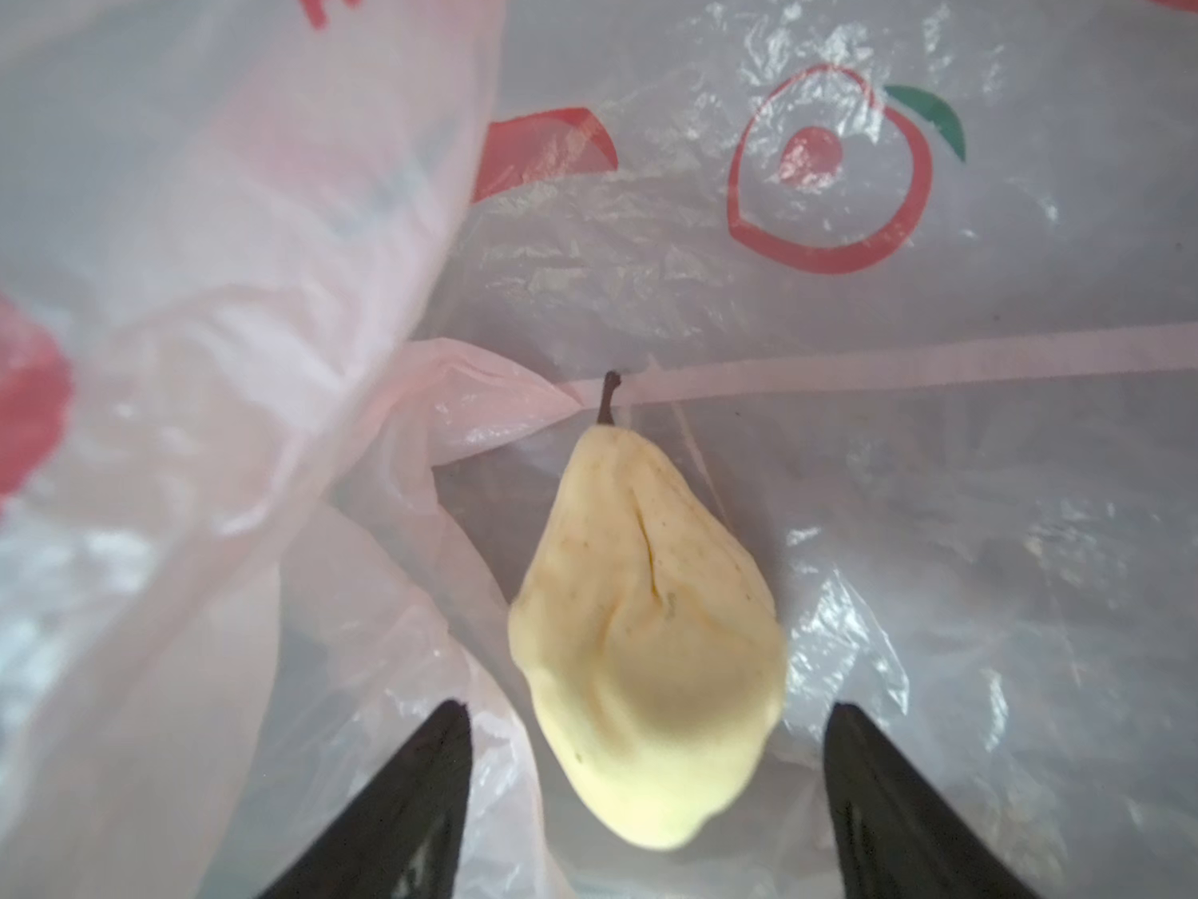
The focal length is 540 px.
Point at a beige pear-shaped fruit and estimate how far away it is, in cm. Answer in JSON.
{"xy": [644, 727], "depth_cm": 12.4}
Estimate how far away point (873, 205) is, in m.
0.150
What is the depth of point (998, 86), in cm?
14.1
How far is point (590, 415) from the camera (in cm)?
17.2
